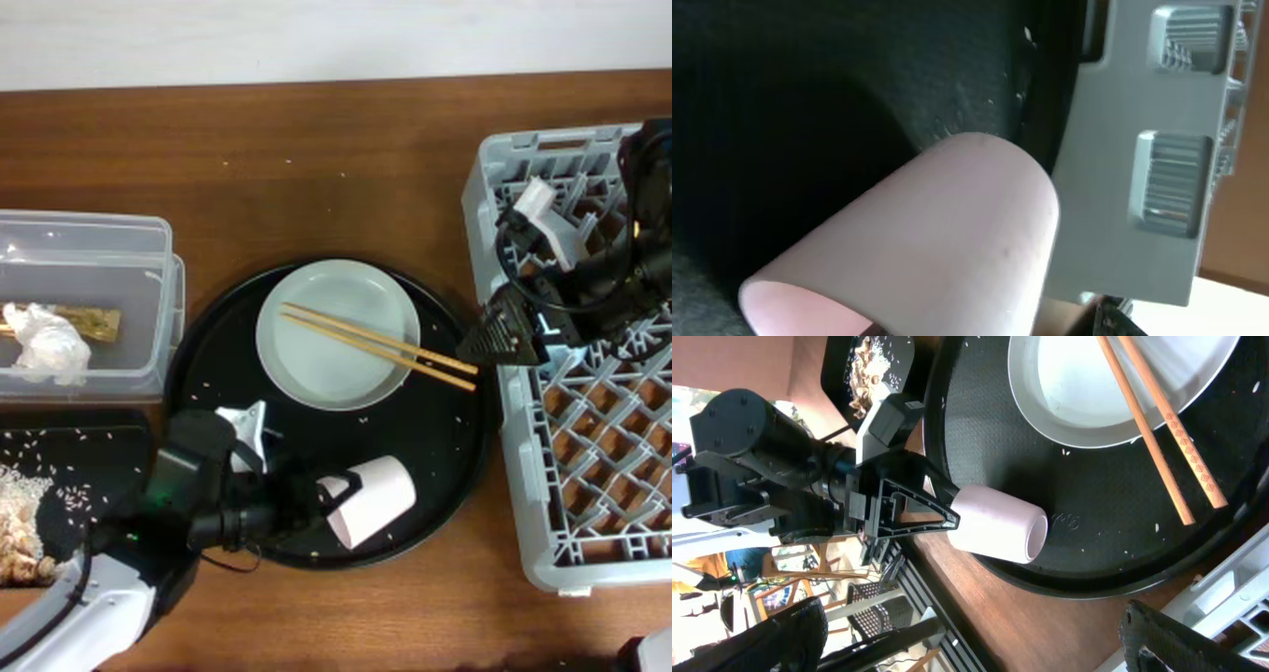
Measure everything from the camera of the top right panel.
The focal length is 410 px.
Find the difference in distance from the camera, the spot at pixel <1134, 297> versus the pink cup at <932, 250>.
I'd say 6.2 inches.

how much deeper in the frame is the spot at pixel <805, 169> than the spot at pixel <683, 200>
Just about 1.0 inches.

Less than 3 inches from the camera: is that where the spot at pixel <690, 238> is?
no

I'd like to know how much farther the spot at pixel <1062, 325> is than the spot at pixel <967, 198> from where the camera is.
The gap is 9.2 inches.

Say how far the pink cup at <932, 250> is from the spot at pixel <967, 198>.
roughly 0.9 inches

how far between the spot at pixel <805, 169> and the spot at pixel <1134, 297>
Best guess: 8.6 inches.

